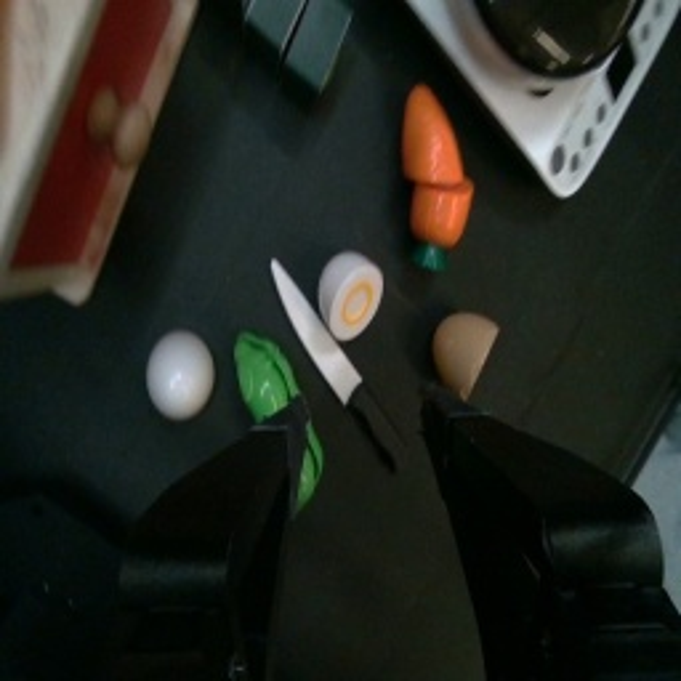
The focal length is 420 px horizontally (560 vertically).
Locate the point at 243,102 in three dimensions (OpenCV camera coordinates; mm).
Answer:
(-58, -106, 244)

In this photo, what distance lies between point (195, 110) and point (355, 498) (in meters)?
0.214

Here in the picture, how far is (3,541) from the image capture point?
219 mm

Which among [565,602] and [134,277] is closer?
[565,602]

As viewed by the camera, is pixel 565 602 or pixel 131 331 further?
pixel 131 331

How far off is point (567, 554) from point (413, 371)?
8.81 inches

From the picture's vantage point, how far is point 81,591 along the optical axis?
23.1cm

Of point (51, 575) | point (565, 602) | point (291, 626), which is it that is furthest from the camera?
point (291, 626)

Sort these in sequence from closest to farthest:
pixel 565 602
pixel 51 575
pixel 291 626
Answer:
pixel 565 602 → pixel 51 575 → pixel 291 626

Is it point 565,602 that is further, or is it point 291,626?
point 291,626

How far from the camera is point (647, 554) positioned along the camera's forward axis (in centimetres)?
7.0

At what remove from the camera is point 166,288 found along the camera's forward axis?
24.8cm

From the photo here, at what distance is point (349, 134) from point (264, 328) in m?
0.106

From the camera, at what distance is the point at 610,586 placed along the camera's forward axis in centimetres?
7.0

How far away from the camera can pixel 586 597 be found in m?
0.070

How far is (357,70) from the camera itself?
0.836 feet

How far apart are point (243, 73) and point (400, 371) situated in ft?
0.565

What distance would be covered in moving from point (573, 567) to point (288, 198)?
8.75 inches

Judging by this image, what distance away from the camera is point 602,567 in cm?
7.0

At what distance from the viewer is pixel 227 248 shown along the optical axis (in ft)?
0.831

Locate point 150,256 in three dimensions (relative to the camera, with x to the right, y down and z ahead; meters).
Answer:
(-0.113, -0.038, 0.244)

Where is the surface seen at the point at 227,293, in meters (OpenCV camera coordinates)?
(-0.070, -0.023, 0.257)

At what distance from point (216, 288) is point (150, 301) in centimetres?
3.9
